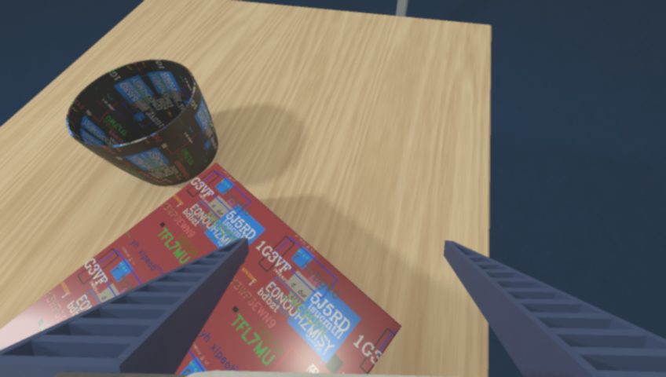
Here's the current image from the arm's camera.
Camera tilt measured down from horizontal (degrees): 59 degrees
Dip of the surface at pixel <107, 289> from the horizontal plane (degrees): 0 degrees
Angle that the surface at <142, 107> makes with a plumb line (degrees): 9 degrees
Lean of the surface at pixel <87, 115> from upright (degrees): 4 degrees
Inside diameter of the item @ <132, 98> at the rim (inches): 3.9 in
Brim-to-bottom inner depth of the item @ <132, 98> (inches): 2.7 in
